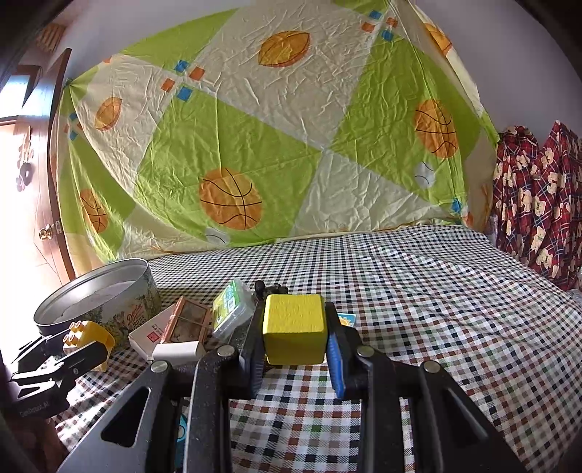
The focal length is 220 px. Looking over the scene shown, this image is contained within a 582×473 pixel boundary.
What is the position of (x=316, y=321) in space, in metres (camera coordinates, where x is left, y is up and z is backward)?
(-0.010, -0.031, -0.094)

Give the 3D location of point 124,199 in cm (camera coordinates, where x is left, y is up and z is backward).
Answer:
(51.3, 15.4, -52.6)

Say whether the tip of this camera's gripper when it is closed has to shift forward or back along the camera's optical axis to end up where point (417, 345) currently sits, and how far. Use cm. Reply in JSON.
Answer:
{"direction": "forward", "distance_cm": 4.8}

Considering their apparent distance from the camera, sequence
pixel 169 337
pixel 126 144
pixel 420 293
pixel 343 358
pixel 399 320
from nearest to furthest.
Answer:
pixel 343 358 → pixel 169 337 → pixel 399 320 → pixel 420 293 → pixel 126 144

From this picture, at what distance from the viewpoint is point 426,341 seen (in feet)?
0.58

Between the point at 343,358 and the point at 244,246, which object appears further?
the point at 244,246

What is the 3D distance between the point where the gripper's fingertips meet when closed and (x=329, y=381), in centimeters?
8.4

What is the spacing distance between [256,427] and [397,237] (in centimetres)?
44.9

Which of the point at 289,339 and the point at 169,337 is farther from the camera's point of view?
the point at 169,337

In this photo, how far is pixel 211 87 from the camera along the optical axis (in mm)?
416

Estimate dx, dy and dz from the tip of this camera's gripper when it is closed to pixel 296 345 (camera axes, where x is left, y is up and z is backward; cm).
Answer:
(0.0, -0.5, 3.6)

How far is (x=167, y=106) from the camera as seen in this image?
42.6cm

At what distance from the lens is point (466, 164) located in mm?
437

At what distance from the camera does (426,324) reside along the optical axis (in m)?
0.20

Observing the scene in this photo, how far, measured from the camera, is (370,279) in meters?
0.32

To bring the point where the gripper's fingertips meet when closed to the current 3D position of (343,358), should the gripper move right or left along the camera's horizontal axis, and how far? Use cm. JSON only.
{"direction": "right", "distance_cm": 1.7}

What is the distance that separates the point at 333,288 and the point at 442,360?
185 mm

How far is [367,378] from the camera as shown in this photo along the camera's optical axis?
2.49 inches

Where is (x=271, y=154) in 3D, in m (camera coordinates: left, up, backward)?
(0.051, 0.219, -0.473)

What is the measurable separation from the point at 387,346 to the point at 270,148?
0.45m

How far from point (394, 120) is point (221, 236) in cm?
52.5

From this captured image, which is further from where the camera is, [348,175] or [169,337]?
[348,175]

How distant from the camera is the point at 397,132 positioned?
1.446 ft

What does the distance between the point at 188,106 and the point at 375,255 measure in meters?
0.56

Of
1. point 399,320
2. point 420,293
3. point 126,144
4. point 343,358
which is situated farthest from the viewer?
point 126,144

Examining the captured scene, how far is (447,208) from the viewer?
1.545 ft
